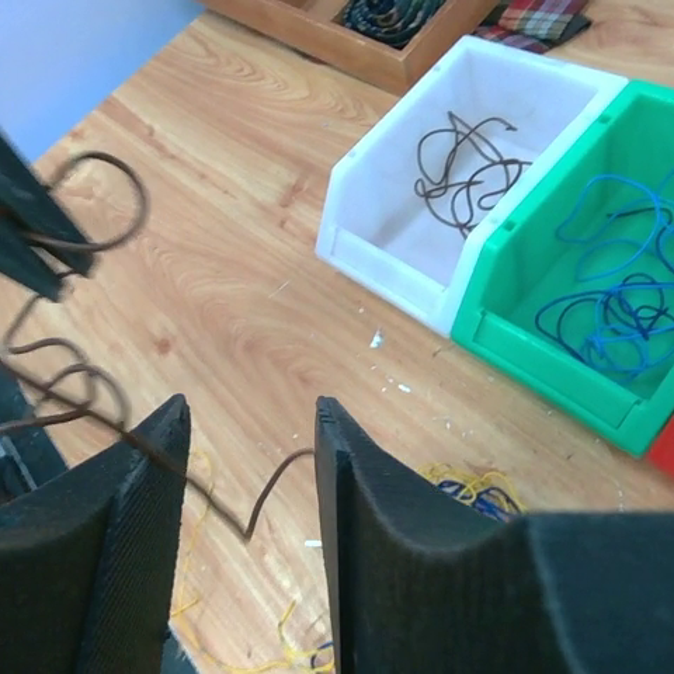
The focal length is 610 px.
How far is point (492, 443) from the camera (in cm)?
35.9
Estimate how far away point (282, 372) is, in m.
0.43
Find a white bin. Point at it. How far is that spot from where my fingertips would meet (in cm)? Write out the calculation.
Where the fingertips would meet: pixel (254, 413), depth ≈ 14.9 cm
White bin: pixel (368, 246), depth ≈ 40.5 cm
Ahead = object depth - fingertip depth = 40.5 - 14.9 = 25.6 cm
Right of the fingertips ≈ 6.6 cm
Down from the fingertips ≈ -7.8 cm
Total distance = √(ahead² + right² + down²) = √(25.6² + 6.6² + (-7.8)²) = 27.6 cm
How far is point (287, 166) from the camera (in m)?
0.54
